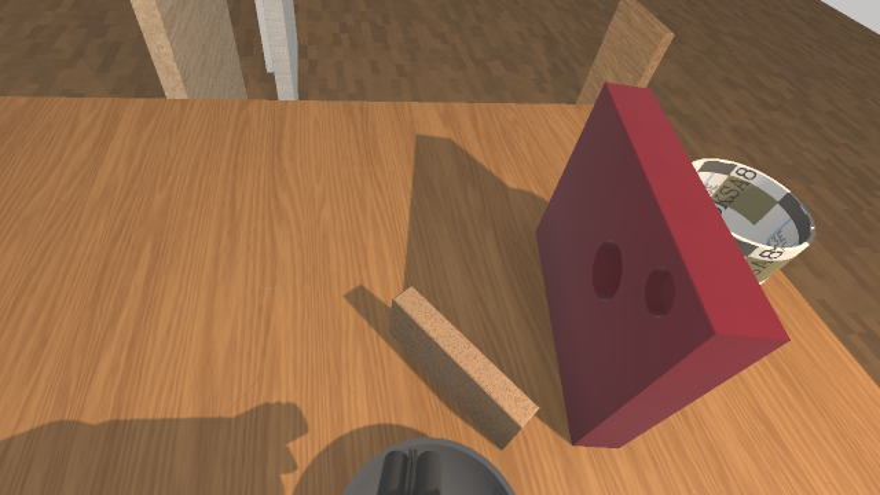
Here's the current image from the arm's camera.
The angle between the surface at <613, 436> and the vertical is 0°.
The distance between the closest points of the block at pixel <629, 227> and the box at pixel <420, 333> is 3.0 cm.
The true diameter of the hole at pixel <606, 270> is 3.1 cm.
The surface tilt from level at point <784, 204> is 90°.
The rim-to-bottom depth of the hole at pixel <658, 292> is 0.8 cm.
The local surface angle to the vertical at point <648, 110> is 90°.
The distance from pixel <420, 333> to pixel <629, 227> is 11.8 cm.
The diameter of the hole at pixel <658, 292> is 2.0 cm.
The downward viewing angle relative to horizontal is 49°.
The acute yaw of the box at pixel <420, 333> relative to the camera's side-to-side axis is 45°.
